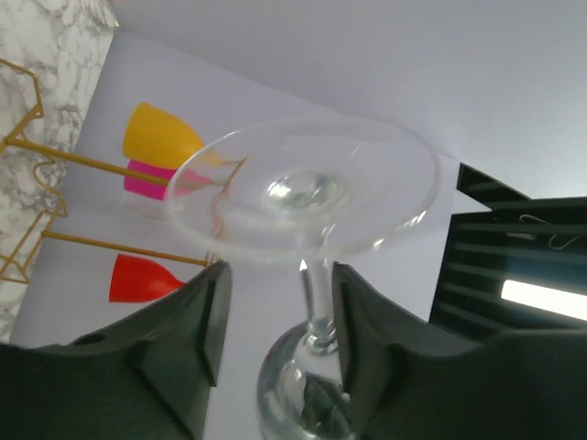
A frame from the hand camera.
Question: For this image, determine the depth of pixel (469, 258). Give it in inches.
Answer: 101.9 in

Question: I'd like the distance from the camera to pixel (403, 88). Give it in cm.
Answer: 74.9 cm

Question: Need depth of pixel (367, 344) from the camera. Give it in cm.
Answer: 7.7 cm

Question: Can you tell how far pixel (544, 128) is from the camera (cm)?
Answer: 74.3 cm

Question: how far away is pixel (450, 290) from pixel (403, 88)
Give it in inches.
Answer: 90.0 in

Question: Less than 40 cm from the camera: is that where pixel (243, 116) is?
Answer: nope

